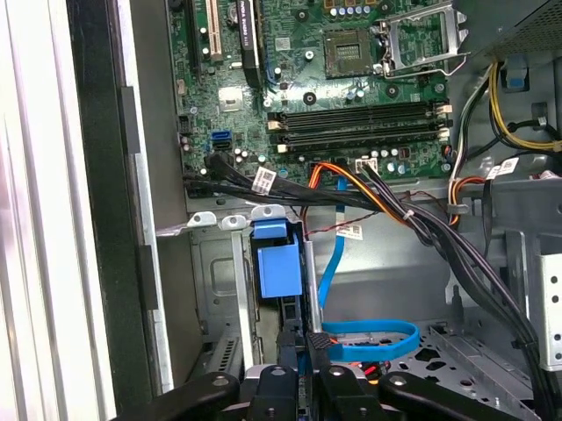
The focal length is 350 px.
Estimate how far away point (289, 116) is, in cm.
30.9
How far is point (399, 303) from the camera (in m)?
0.341
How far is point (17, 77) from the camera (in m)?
0.333
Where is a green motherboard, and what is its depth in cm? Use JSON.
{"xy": [317, 103], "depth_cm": 31.6}
